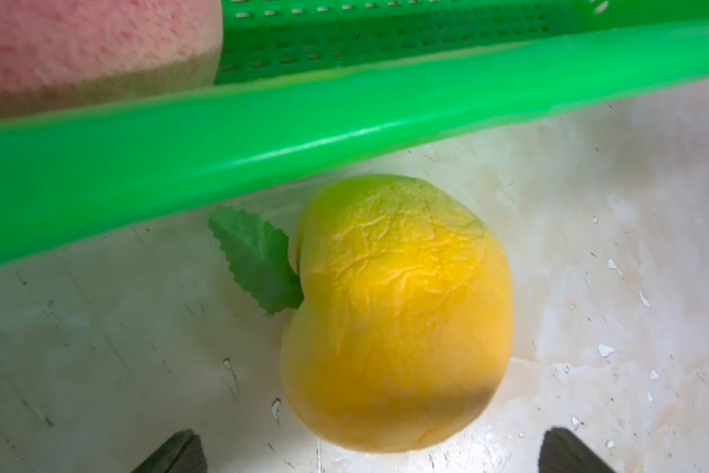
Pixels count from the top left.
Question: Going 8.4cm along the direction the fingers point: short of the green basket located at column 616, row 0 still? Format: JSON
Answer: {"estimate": true}

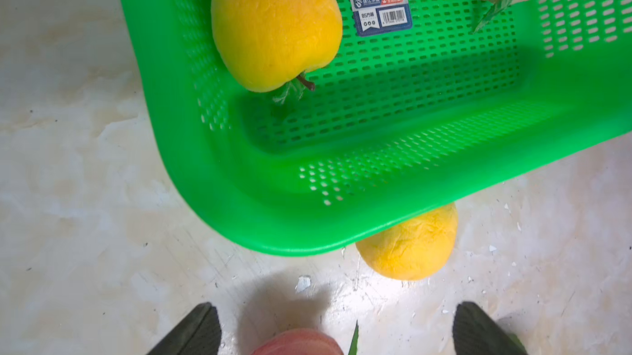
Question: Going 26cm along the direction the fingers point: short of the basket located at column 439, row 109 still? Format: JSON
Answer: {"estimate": false}

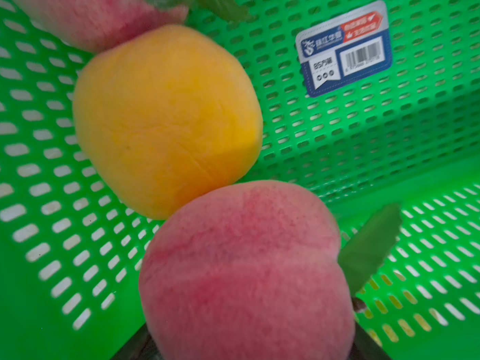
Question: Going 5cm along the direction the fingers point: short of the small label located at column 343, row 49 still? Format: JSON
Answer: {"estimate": true}

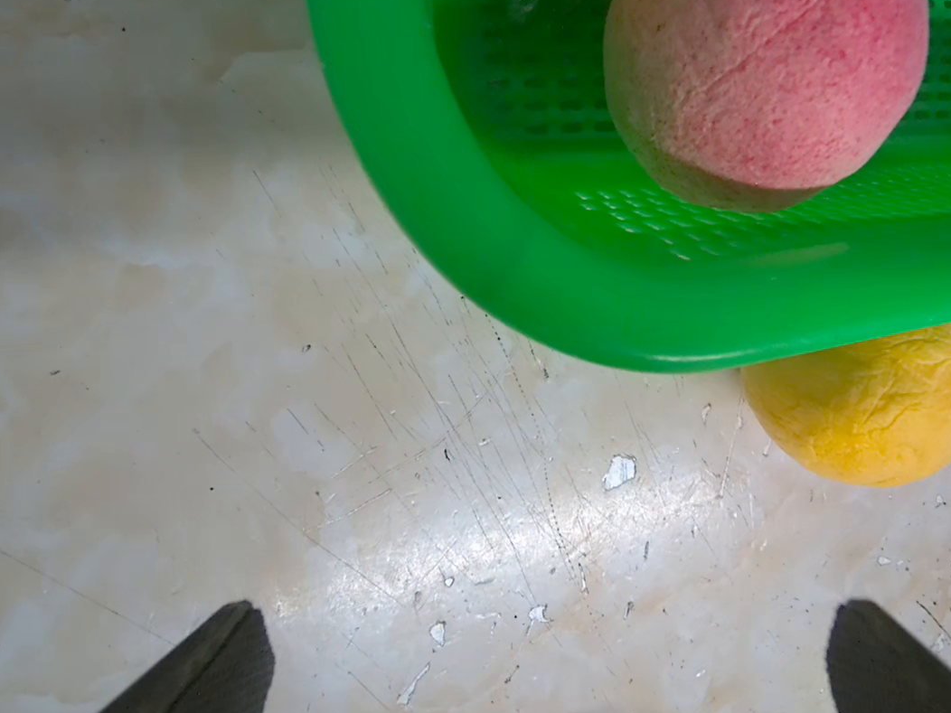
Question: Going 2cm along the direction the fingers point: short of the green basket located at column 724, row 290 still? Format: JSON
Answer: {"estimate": true}

